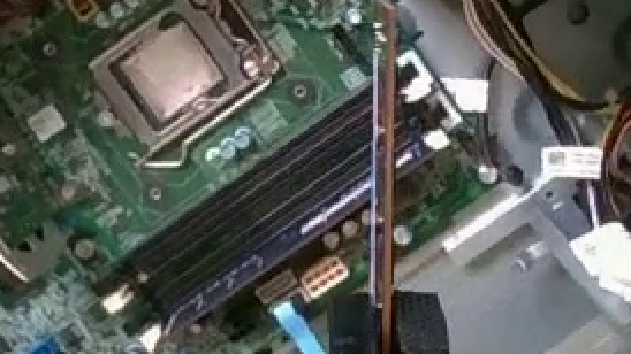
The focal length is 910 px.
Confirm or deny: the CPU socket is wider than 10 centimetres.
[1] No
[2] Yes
[1] No
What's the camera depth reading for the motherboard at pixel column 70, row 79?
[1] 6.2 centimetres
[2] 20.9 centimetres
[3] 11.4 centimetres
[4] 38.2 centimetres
[4] 38.2 centimetres
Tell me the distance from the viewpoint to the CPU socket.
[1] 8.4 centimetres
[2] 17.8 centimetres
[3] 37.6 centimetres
[3] 37.6 centimetres
